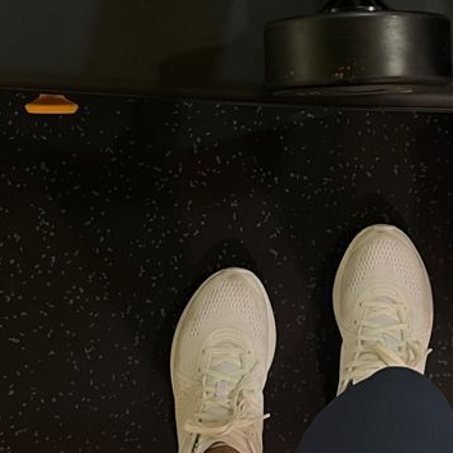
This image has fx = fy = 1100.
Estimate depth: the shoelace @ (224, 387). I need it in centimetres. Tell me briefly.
Looks like 115.6 cm.
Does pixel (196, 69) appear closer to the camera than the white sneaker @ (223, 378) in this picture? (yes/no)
Yes
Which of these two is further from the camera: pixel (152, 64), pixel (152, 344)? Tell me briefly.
Pixel (152, 344) sits farther back.
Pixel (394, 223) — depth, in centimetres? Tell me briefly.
Approximately 125.1 cm.
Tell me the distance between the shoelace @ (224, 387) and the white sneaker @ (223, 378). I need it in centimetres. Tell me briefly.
~1.0 cm
